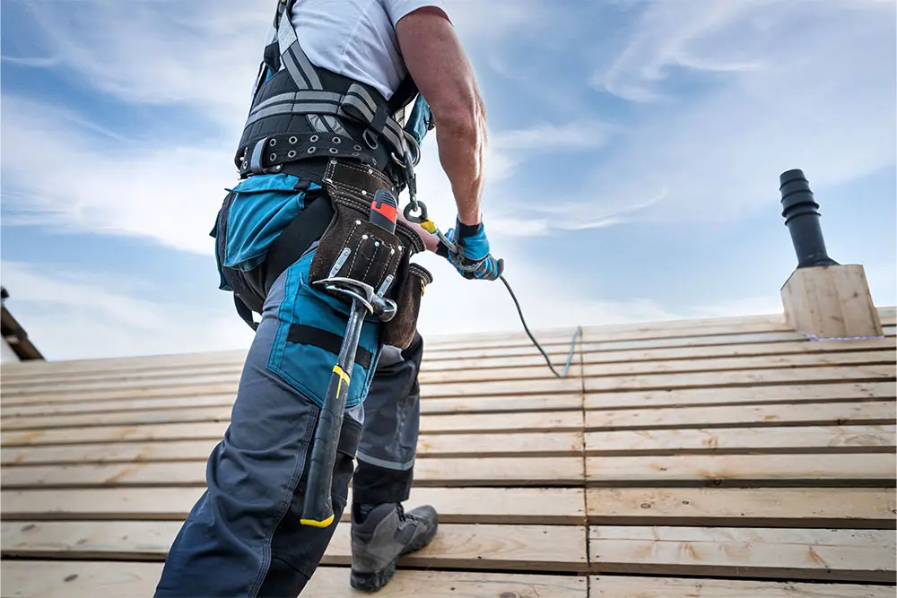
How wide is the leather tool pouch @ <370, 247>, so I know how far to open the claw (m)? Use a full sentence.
The leather tool pouch @ <370, 247> is roughly 0.16 meters across.

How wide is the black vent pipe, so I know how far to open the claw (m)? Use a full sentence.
The black vent pipe is roughly 0.13 meters across.

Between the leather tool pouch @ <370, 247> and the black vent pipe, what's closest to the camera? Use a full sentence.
Measured from the camera, the closer of the leather tool pouch @ <370, 247> and the black vent pipe is the leather tool pouch.

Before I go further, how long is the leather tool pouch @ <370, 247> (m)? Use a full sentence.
The true length of the leather tool pouch @ <370, 247>, not its pixel size, is 0.28 meters.

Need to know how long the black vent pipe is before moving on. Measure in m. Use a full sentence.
The real-world length of the black vent pipe comes to approximately 0.36 meters.

